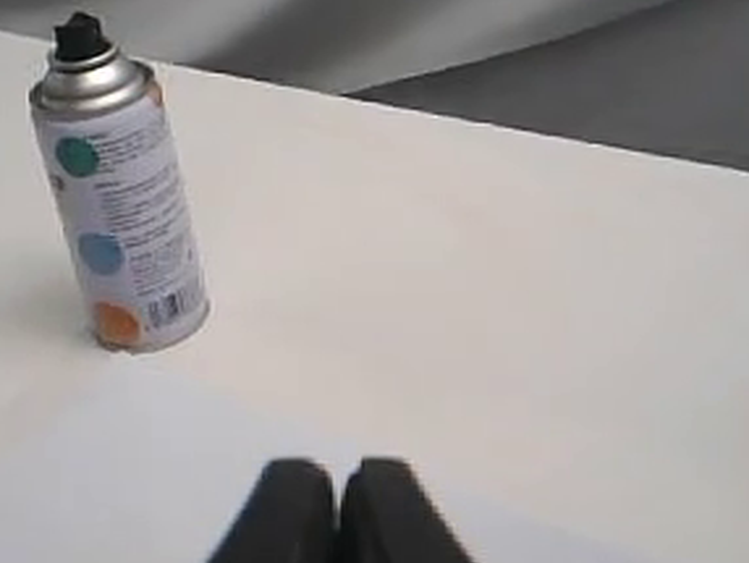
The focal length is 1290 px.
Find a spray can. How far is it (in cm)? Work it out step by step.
Position in the image: (100, 121)
Endpoints: (73, 17), (159, 346)
Span in the image = √((159 − 73)² + (346 − 17)²) = 340 px
Physical span ≈ 16.1 cm
Depth = focal length × physical span ÷ span in the image = 1290 × 16.1 ÷ 340 = 61.1 cm
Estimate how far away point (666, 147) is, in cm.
101.3
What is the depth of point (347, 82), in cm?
116.2
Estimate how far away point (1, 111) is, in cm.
89.3
